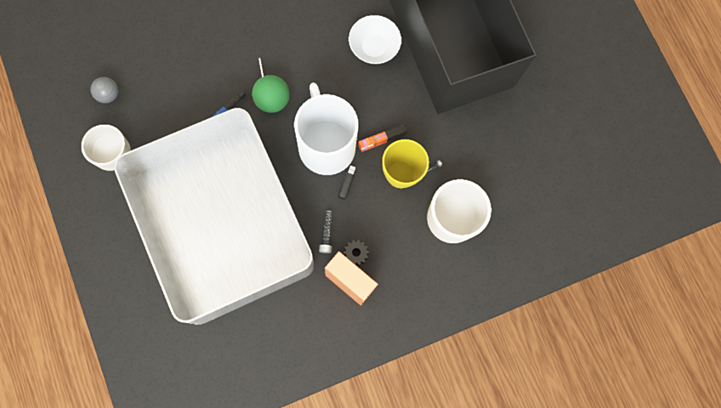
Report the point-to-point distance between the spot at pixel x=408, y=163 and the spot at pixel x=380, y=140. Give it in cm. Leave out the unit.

5.6

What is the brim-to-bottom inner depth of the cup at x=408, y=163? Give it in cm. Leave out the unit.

7.0

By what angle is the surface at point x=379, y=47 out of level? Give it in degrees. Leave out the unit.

0

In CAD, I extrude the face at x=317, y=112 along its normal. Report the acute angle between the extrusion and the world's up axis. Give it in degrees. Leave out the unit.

90

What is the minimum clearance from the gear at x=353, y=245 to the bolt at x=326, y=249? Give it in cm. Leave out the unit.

1.8

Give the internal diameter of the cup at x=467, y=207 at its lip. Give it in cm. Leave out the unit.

7.7

